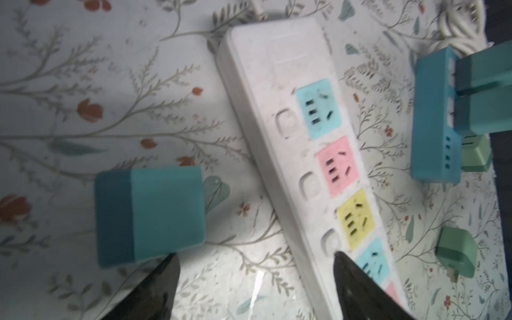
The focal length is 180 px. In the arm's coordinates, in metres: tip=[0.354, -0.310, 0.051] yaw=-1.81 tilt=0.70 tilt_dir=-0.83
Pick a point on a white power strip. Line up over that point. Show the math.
White power strip: pixel (274, 61)
Going straight down, the gripper lands at: (232, 242)
Gap right in the picture: about 0.015 m
Gap up in the picture: about 0.111 m
Picture right, in the arm's axes = (cos(yaw), sin(yaw)) = (cos(-1.81), sin(-1.81)) = (-0.237, -0.972)
Picture up, in the arm's axes = (-sin(yaw), cos(yaw)) = (0.972, -0.237)
Move = gap right * picture right + gap up * picture up = 0.015 * (-0.237, -0.972) + 0.111 * (0.972, -0.237) = (0.104, -0.041) m
New position = tip + move = (0.354, -0.310) + (0.104, -0.041) = (0.458, -0.351) m
Distance to move = sqrt(0.104^2 + (-0.041)^2) = 0.112 m
Lined up already (within 0.02 m)? 0.112 >= 0.02, so no
